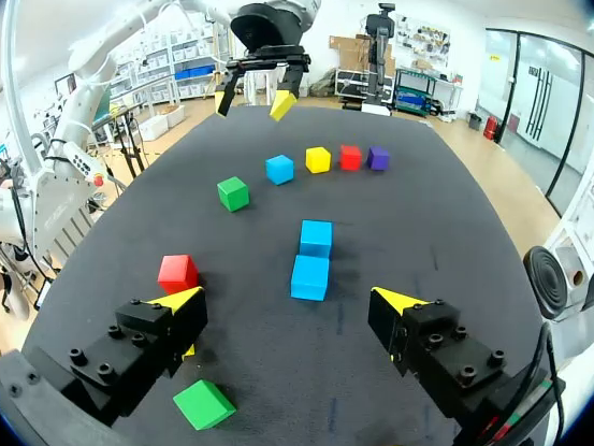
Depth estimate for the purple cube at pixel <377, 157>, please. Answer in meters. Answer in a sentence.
The camera sees the purple cube at pixel <377, 157> at a depth of 0.355 m.
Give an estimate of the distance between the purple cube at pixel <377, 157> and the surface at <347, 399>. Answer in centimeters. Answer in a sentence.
From the purple cube at pixel <377, 157> to the surface at <347, 399> it is 34.5 cm.
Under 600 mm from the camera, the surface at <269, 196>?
yes
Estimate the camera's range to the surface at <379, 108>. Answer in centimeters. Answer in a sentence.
The surface at <379, 108> appears at a camera distance of 217.2 cm.
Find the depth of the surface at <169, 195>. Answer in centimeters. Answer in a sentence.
The range from the camera to the surface at <169, 195> is 31.6 cm.
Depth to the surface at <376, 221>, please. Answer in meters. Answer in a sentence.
The surface at <376, 221> sits 0.278 m from the camera.
